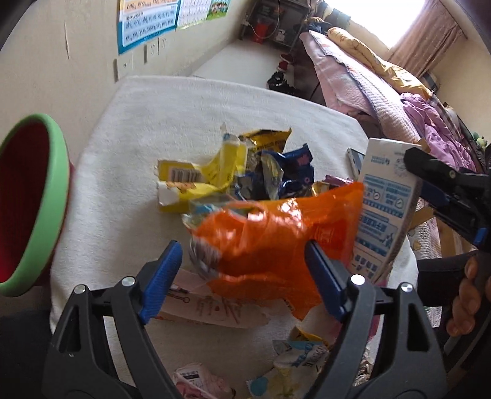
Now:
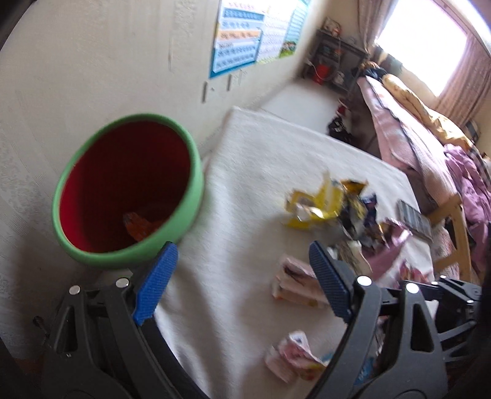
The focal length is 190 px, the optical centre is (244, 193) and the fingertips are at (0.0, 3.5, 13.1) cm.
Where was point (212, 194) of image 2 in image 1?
[76, 189]
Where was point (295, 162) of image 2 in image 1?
[187, 122]
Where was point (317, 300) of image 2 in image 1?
[207, 323]
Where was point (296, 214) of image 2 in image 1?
[158, 196]
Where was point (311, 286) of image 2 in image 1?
[199, 301]
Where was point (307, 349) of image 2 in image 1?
[208, 384]
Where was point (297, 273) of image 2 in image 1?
[173, 288]
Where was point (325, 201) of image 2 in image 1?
[219, 166]
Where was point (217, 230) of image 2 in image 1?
[79, 235]
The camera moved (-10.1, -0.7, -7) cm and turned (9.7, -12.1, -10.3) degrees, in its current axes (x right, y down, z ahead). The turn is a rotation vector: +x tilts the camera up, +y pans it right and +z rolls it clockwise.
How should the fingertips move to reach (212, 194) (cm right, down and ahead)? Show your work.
In image 1: (76, 189)
Lens distortion: too large to triangulate
Depth by eye ≈ 24.8 cm
Right of the camera = (x − centre x) × depth / focal length = (212 − 244) × 24.8 / 190 = -4.2 cm
Down from the camera = (y − centre y) × depth / focal length = (194 − 193) × 24.8 / 190 = 0.1 cm
From the fingertips = (right, down, depth) − fingertips = (-4.2, 0.1, 24.8) − (0.0, 3.5, 13.1) = (-4.2, -3.4, 11.7) cm
Between the fingers? no
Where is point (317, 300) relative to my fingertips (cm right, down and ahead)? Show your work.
In image 1: (207, 323)
Lens distortion: too large to triangulate
Depth by eye ≈ 17.6 cm
Right of the camera ≈ 8.3 cm
Down from the camera ≈ 12.1 cm
From the fingertips = (right, down, depth) − fingertips = (8.3, 12.1, 17.6) − (0.0, 3.5, 13.1) = (8.3, 8.6, 4.5) cm
Between the fingers? no
